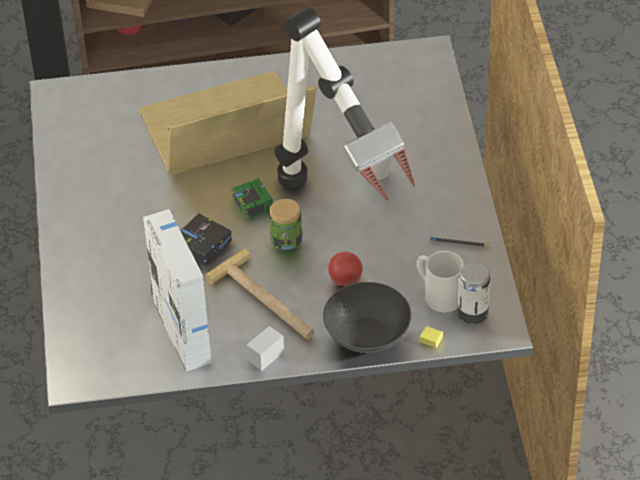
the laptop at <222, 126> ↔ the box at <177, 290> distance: 0.6 metres
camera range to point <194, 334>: 4.3 metres
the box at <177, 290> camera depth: 4.2 metres
